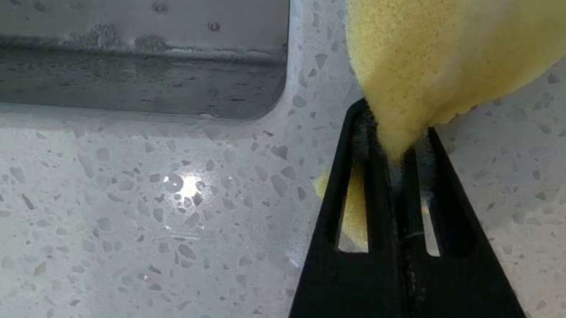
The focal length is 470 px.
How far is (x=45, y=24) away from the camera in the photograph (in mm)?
351

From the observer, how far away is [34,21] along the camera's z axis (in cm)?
35.2

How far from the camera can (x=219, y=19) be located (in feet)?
1.08

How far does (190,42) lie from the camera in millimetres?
338

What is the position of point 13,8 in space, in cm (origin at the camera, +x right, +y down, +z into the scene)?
(-19.2, -10.9, 35.2)

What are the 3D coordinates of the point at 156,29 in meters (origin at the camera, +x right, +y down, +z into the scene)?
(-0.089, -0.093, 0.340)

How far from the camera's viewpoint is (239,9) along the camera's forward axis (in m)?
0.33

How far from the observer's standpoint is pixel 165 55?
34.3 centimetres

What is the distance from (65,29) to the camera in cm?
35.0

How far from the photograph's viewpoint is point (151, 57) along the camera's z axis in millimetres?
344

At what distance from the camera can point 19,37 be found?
356 millimetres

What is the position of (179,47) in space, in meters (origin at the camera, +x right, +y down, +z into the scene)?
(-0.073, -0.080, 0.340)
